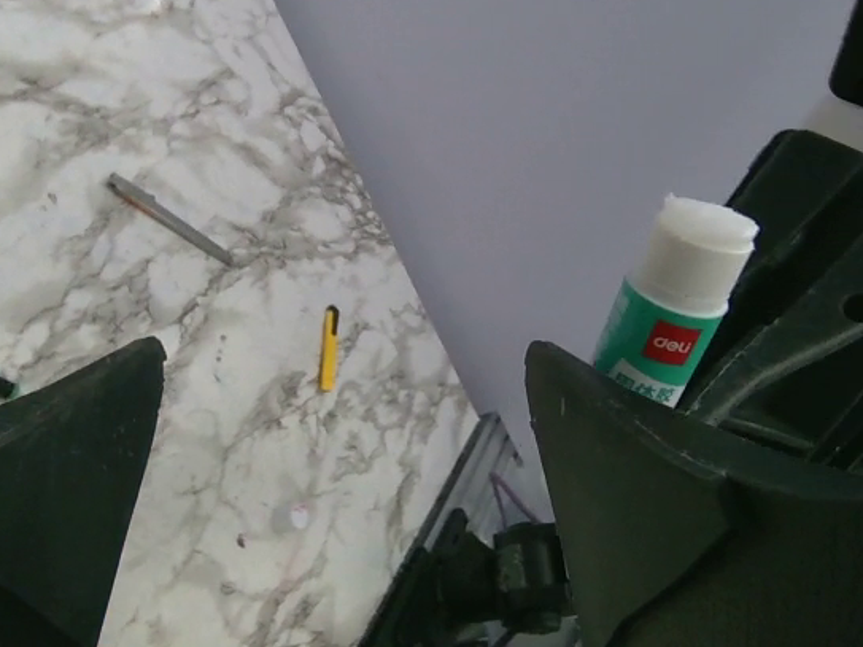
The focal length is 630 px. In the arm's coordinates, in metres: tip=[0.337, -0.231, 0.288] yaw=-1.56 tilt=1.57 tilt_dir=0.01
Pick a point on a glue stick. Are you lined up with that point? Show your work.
Glue stick: pixel (669, 309)
Spot straight below the gripper: (344, 355)
Gap right in the image ≈ 0.010 m
Gap up in the image ≈ -0.012 m, after correcting for the viewing angle (in raw pixels, the point is above the landing spot)
Image right, in the arm's axes = (cos(yaw), sin(yaw)) = (cos(-1.56), sin(-1.56)) = (0.011, -1.000)
Image up, in the arm's axes = (-sin(yaw), cos(yaw)) = (1.000, 0.011)
Move = gap right · image right + gap up · image up = 0.010 · (0.011, -1.000) + (-0.012) · (1.000, 0.011) = (-0.012, -0.010) m
Goal = tip + move = (0.337, -0.231) + (-0.012, -0.010) = (0.325, -0.241) m
Length of the move = √((-0.012)² + (-0.010)²) = 0.016 m
Lined up (within 0.02 m)? 0.016 < 0.02, so yes
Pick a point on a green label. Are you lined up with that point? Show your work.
Green label: pixel (650, 347)
Spot straight below the gripper: (344, 355)
Gap right in the image ≈ 0.016 m
Gap up in the image ≈ -0.015 m
Image right, in the arm's axes = (cos(yaw), sin(yaw)) = (cos(-1.56), sin(-1.56)) = (0.011, -1.000)
Image up, in the arm's axes = (-sin(yaw), cos(yaw)) = (1.000, 0.011)
Move = gap right · image right + gap up · image up = 0.016 · (0.011, -1.000) + (-0.015) · (1.000, 0.011) = (-0.015, -0.016) m
Goal = tip + move = (0.337, -0.231) + (-0.015, -0.016) = (0.322, -0.247) m
Length of the move = √((-0.015)² + (-0.016)²) = 0.022 m
Lined up (within 0.02 m)? 0.022 ≥ 0.02, so no
